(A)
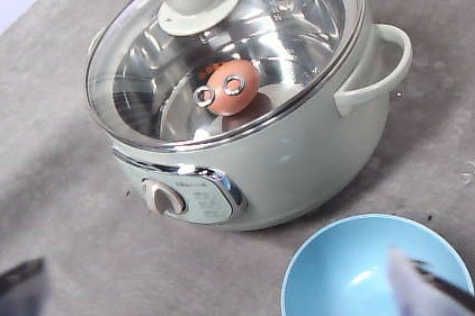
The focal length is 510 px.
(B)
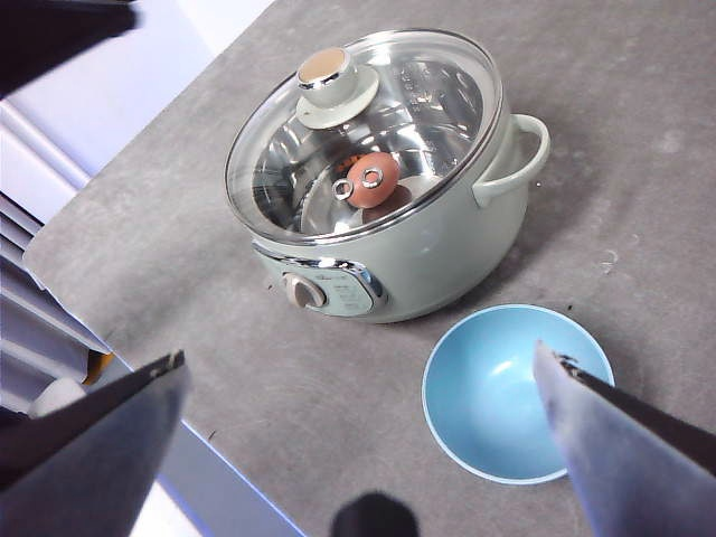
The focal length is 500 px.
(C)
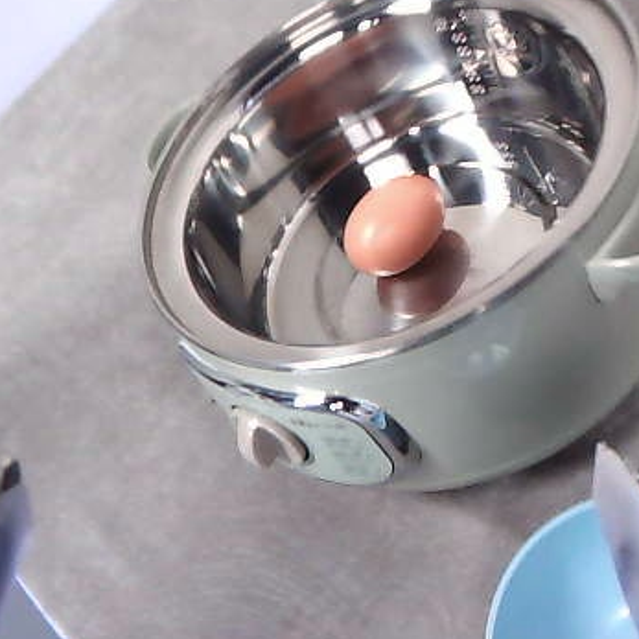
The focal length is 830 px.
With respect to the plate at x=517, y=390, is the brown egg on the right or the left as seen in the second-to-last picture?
left
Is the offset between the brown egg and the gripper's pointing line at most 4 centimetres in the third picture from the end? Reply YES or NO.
YES
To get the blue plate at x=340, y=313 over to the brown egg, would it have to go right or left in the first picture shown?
left
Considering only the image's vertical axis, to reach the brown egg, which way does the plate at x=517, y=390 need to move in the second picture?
up
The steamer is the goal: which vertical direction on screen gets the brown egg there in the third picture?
down
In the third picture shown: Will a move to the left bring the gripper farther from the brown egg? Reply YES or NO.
YES
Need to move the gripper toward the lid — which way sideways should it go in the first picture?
right
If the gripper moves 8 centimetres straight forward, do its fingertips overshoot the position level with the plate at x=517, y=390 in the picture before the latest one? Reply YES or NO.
NO
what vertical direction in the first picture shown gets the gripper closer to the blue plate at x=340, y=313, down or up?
down
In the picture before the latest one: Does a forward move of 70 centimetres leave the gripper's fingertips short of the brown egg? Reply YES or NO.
NO
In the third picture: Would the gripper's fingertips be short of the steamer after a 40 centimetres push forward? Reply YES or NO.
NO
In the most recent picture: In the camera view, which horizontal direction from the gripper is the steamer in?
right
